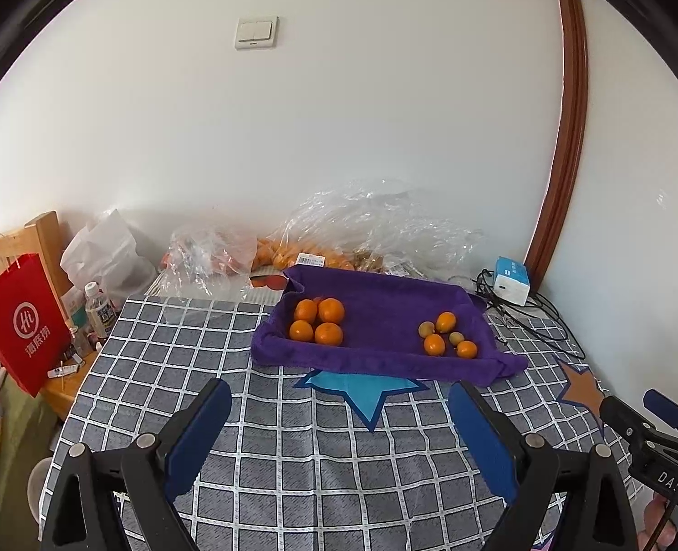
Say the depth of the purple towel at pixel <381, 315>. (in inches) Round it. Format: JSON
Answer:
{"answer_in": 18}
How far off is the spot at pixel <418, 276> from the spot at pixel <397, 481>? (in inches) Round it. Format: JSON
Answer:
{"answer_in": 16}
The spot at pixel <489, 245> is how far from the camera? (in inches) Round it. Format: JSON
Answer:
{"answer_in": 27}
The spot at pixel <418, 276> — depth? (in inches) Round it. Format: JSON
Answer:
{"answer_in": 22}
